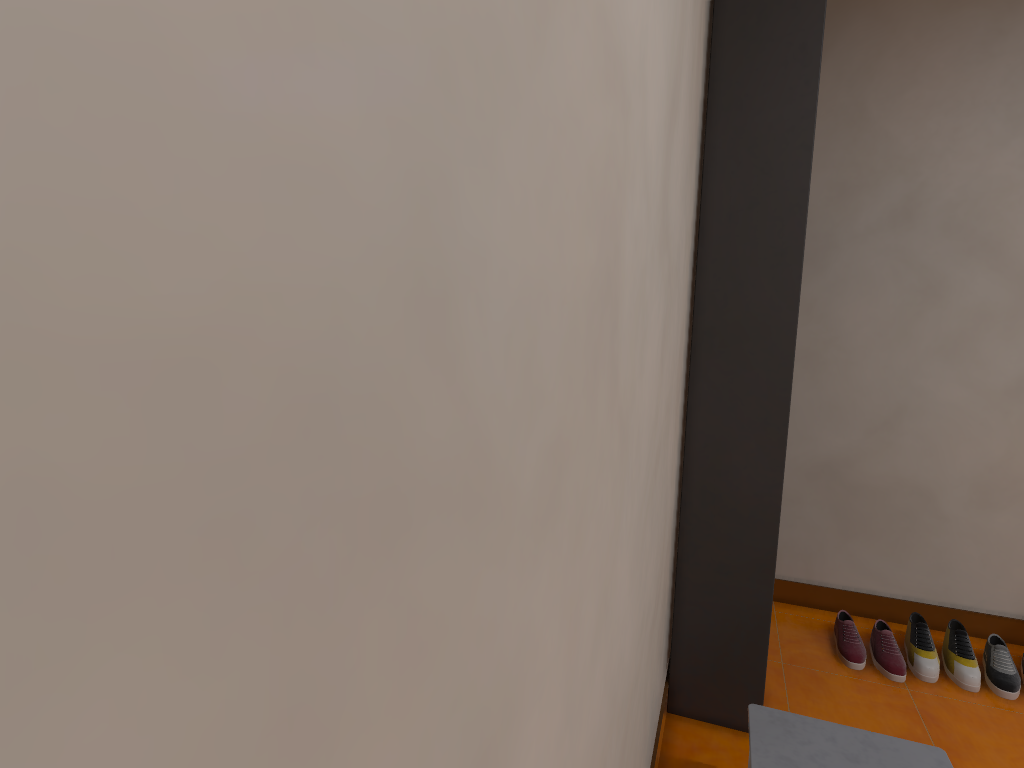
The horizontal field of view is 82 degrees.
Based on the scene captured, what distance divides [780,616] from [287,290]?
8.839 feet

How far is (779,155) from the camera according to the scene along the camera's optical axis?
1.522 meters

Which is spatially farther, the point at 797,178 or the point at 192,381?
the point at 797,178

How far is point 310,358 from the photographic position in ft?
0.537

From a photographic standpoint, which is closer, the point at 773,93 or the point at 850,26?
the point at 773,93

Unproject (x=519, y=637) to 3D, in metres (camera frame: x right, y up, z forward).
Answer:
(0.005, -0.157, 0.365)

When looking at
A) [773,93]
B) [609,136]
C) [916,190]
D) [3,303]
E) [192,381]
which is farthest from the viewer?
[916,190]

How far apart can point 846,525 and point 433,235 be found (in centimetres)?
264.6

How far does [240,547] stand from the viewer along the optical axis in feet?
0.474

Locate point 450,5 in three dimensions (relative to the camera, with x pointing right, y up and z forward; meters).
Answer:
(-0.023, 0.144, 0.225)

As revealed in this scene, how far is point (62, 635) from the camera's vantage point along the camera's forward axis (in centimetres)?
10.6

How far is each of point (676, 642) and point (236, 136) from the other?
1.917m

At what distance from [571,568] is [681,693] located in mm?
1583

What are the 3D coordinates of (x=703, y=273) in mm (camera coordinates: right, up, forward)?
(526, 303, 1620)

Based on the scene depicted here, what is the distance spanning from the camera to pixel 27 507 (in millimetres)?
99

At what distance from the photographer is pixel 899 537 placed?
2.330 meters

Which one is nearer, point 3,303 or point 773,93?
point 3,303

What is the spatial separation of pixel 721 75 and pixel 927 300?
129.8 cm

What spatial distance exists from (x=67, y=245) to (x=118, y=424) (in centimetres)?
3.4

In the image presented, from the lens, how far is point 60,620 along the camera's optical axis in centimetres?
10.5

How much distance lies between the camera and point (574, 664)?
52.5 cm

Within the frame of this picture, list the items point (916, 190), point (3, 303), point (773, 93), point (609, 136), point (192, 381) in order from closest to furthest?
point (3, 303) → point (192, 381) → point (609, 136) → point (773, 93) → point (916, 190)

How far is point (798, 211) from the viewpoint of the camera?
4.995 feet
